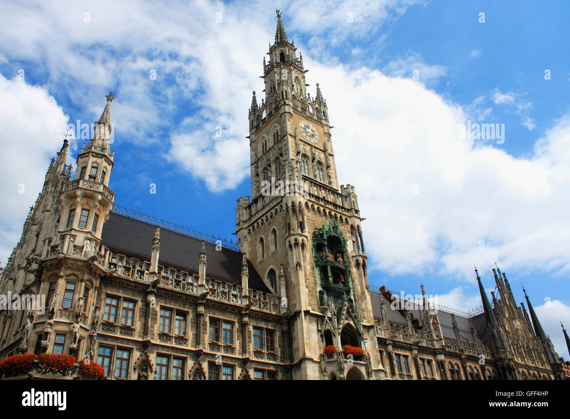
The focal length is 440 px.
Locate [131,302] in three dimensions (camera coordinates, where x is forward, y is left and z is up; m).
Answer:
(27.72, 9.76, -5.91)

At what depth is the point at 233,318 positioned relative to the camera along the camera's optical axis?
31.9 metres

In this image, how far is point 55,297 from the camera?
23812mm

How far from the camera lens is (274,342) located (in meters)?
33.4

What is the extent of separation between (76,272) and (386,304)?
122 feet

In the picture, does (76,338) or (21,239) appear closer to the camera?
(76,338)

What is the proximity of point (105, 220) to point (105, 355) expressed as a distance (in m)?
10.4

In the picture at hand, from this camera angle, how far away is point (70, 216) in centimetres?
2791

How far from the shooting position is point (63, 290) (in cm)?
2444

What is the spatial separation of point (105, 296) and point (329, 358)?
662 inches

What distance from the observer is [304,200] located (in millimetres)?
40375

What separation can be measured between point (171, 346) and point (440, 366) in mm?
30944

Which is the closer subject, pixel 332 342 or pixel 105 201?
pixel 105 201

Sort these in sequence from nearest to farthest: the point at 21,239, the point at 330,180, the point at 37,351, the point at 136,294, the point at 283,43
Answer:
the point at 37,351
the point at 136,294
the point at 21,239
the point at 330,180
the point at 283,43

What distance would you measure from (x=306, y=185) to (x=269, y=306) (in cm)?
1307

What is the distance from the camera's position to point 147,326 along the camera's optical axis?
2734 centimetres

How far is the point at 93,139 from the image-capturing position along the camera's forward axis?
3148 centimetres

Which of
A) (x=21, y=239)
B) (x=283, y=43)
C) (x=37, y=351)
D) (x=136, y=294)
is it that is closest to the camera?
(x=37, y=351)

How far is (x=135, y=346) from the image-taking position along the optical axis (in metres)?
26.2

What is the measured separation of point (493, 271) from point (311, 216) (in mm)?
39864

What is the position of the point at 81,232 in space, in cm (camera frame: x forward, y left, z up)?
(2702, 1265, -146)

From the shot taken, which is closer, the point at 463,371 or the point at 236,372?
the point at 236,372

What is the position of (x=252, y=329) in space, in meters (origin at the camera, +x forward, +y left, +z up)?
(32.69, 2.45, -9.01)
